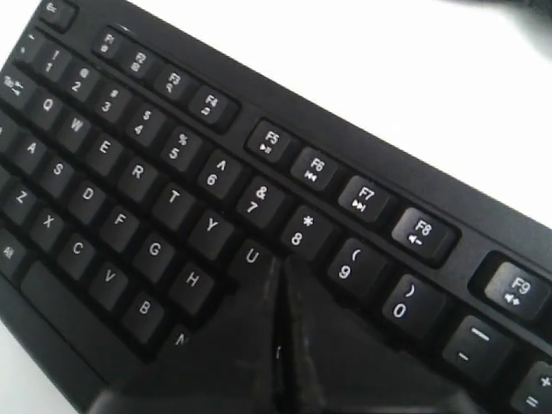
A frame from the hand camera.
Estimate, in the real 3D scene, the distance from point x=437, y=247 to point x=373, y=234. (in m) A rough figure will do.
about 0.02 m
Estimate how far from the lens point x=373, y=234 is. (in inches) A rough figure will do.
about 5 in
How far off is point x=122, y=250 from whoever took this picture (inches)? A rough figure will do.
about 6 in
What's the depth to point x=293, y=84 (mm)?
about 172 mm
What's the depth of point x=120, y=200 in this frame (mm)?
about 166 mm
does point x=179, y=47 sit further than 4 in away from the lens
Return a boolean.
true
